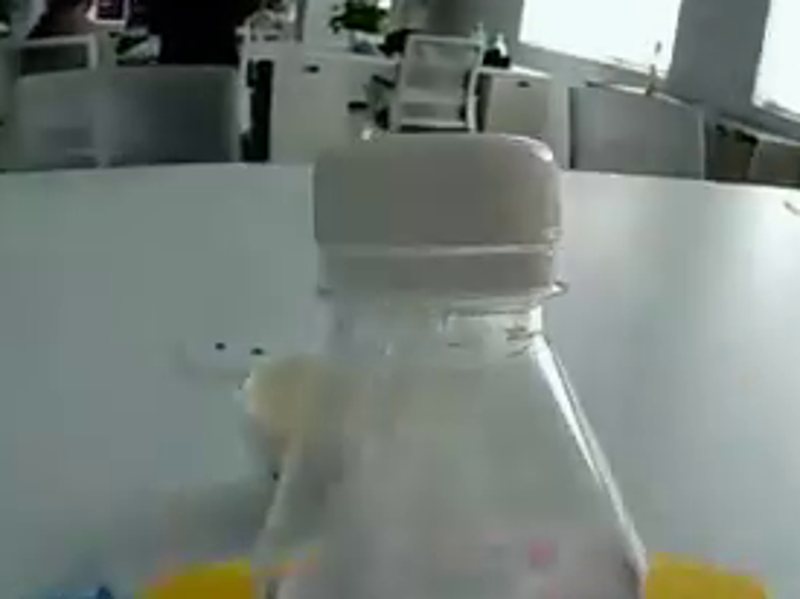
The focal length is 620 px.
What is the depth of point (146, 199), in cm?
76.9
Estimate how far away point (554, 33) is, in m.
3.98
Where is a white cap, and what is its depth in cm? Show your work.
Position in the image: (446, 216)
Endpoints: (436, 135), (436, 292)
Span in pixels = 292 − 135 = 157 px
Real span ≈ 1.8 cm
Depth = focal length × real span / span in pixels = 620 × 1.8 / 157 = 7.1 cm
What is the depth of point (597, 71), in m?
3.54
